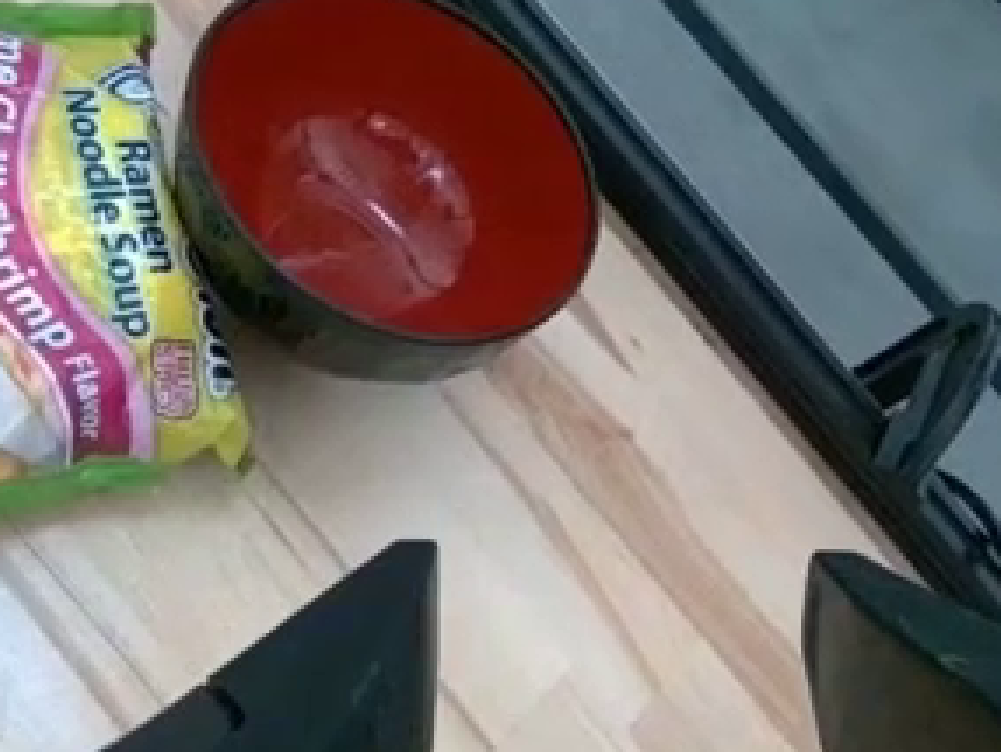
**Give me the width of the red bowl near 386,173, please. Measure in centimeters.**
Around 11.2 cm

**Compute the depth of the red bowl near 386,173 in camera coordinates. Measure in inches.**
Around 12.9 in

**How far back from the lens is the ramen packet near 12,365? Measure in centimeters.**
Around 25.5 cm

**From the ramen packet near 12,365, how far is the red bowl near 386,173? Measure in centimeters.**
Around 11.9 cm

